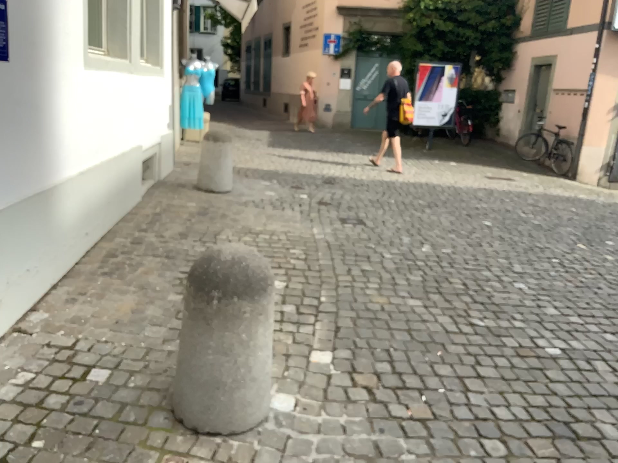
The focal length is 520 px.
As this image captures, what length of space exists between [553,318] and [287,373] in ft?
6.43

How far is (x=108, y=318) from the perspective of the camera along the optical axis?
2.72m

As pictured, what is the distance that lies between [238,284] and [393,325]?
1418 millimetres

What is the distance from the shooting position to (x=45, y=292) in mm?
2854

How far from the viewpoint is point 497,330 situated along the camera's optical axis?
310 cm

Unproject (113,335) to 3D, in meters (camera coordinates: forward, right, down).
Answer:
(2.56, -0.94, 0.51)

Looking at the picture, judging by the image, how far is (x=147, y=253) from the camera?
3707 millimetres

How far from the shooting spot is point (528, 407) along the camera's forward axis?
2354 mm

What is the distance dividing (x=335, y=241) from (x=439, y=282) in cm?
103

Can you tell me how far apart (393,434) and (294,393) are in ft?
1.51

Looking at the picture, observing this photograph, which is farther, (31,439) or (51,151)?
(51,151)

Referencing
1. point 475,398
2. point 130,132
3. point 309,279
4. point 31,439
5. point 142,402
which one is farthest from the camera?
point 130,132

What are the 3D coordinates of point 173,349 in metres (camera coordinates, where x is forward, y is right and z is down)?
(2.50, -0.63, 0.57)

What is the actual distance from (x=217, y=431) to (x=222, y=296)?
54 cm

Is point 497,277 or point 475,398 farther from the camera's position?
point 497,277

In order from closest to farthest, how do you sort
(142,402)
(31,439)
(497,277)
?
(31,439) → (142,402) → (497,277)

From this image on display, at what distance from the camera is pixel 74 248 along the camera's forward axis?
326cm

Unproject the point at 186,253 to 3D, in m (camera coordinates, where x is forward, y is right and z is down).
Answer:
(3.80, -0.87, 0.16)

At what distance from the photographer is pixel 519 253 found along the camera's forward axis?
476 centimetres

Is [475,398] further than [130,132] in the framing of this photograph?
No

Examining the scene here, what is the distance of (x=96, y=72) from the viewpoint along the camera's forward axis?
3588 mm

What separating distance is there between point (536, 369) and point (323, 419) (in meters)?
1.27

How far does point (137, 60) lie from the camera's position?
15.3ft
